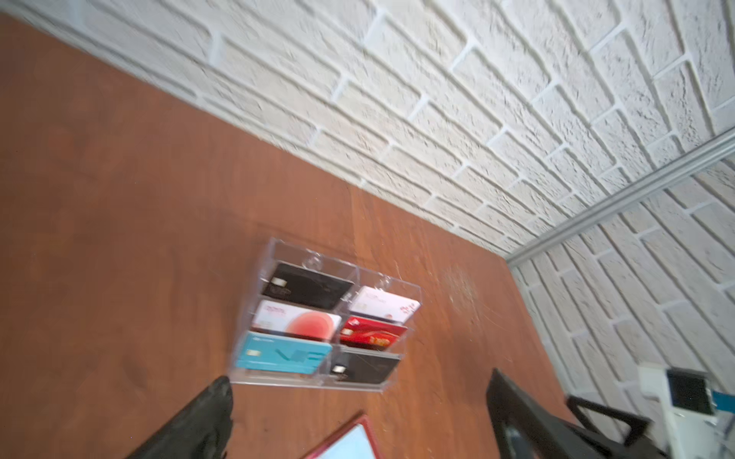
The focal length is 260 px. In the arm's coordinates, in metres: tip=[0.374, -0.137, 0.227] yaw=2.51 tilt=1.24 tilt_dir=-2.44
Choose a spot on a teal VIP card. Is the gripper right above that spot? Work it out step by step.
Teal VIP card: pixel (284, 356)
Spot straight below the gripper: (224, 439)
Error right in the picture ≈ 0.032 m
Error up in the picture ≈ 0.064 m
Picture right, in the arm's axes = (cos(yaw), sin(yaw)) = (cos(2.51), sin(2.51)) = (-0.807, 0.590)
Picture up, in the arm's axes = (-sin(yaw), cos(yaw)) = (-0.590, -0.807)
Move = error right × picture right + error up × picture up = 0.032 × (-0.807, 0.590) + 0.064 × (-0.590, -0.807) = (-0.064, -0.033) m
Goal = tip + move = (0.374, -0.137) + (-0.064, -0.033) = (0.310, -0.170) m
Distance to move = √((-0.064)² + (-0.033)²) = 0.072 m
Lined up (within 0.02 m)? 0.072 ≥ 0.02, so no
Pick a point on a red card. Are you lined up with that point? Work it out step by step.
Red card: pixel (373, 334)
Spot straight below the gripper: (224, 439)
Error right in the picture ≈ 0.131 m
Error up in the picture ≈ 0.098 m
Picture right, in the arm's axes = (cos(yaw), sin(yaw)) = (cos(2.51), sin(2.51)) = (-0.807, 0.590)
Picture up, in the arm's axes = (-sin(yaw), cos(yaw)) = (-0.590, -0.807)
Move = error right × picture right + error up × picture up = 0.131 × (-0.807, 0.590) + 0.098 × (-0.590, -0.807) = (-0.164, -0.002) m
Goal = tip + move = (0.374, -0.137) + (-0.164, -0.002) = (0.210, -0.139) m
Distance to move = √((-0.164)² + (-0.002)²) = 0.164 m
Lined up (within 0.02 m)? 0.164 ≥ 0.02, so no
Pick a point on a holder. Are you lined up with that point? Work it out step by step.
Holder: pixel (325, 347)
Spot straight below the gripper: (224, 439)
Error right in the picture ≈ 0.068 m
Error up in the picture ≈ 0.073 m
Picture right, in the arm's axes = (cos(yaw), sin(yaw)) = (cos(2.51), sin(2.51)) = (-0.807, 0.590)
Picture up, in the arm's axes = (-sin(yaw), cos(yaw)) = (-0.590, -0.807)
Move = error right × picture right + error up × picture up = 0.068 × (-0.807, 0.590) + 0.073 × (-0.590, -0.807) = (-0.098, -0.019) m
Goal = tip + move = (0.374, -0.137) + (-0.098, -0.019) = (0.276, -0.156) m
Distance to move = √((-0.098)² + (-0.019)²) = 0.100 m
Lined up (within 0.02 m)? 0.100 ≥ 0.02, so no
